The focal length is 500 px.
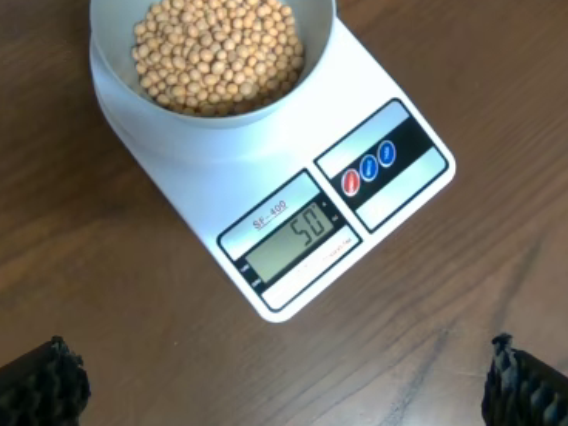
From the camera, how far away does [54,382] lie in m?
0.090

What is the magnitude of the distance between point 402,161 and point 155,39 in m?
0.159

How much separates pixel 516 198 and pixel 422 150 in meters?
0.074

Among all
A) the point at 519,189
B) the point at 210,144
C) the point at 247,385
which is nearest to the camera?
the point at 210,144

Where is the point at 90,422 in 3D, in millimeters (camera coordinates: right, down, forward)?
(-109, 118, 285)

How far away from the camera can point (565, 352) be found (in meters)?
0.306

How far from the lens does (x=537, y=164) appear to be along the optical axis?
12.88 inches

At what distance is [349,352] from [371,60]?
0.179 m

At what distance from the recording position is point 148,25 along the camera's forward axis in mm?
277

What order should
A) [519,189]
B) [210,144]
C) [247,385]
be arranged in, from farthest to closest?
[519,189], [247,385], [210,144]

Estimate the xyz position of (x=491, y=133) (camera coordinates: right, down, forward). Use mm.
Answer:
(138, -53, 329)

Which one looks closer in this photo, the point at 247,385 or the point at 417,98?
the point at 247,385

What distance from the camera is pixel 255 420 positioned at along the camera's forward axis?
0.290m

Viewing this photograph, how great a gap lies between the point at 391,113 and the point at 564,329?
0.563ft

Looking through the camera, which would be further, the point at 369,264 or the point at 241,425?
the point at 369,264

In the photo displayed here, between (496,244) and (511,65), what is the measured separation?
126mm

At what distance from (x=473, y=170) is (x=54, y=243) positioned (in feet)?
0.869

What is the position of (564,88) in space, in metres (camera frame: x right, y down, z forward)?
(0.193, -0.085, 0.338)

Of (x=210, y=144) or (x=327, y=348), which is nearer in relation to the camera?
(x=210, y=144)

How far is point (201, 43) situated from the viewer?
0.273m

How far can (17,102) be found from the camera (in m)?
0.315

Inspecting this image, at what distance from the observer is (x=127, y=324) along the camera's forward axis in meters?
0.295

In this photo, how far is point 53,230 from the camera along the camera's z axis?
0.992 ft
